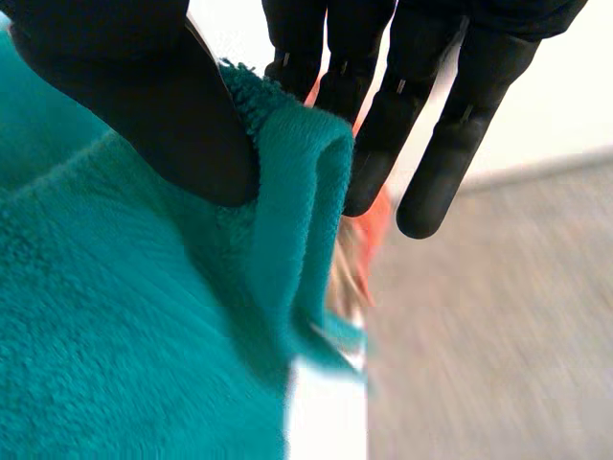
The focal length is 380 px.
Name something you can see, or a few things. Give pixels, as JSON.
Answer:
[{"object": "green towel", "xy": [116, 335]}]

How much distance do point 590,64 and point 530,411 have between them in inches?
21.74

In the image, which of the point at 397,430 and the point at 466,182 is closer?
the point at 397,430

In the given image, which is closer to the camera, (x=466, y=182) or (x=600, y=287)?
(x=600, y=287)

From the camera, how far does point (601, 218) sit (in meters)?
0.690

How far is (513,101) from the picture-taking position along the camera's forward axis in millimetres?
670

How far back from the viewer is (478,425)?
1.843 feet

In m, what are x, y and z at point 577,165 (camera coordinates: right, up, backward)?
(0.566, 0.127, -0.772)

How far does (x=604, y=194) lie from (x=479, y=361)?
416mm

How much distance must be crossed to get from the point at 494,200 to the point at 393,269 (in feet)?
0.869

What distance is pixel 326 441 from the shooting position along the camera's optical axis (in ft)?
1.417

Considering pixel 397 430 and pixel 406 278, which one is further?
pixel 406 278

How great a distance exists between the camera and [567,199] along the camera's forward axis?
73.8 centimetres

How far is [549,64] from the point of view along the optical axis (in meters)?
0.609

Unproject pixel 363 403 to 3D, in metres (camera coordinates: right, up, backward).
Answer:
(0.101, -0.296, -0.628)

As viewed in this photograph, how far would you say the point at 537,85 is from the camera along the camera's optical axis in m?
0.641

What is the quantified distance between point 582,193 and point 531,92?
0.240 m

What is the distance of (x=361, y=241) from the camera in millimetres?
448
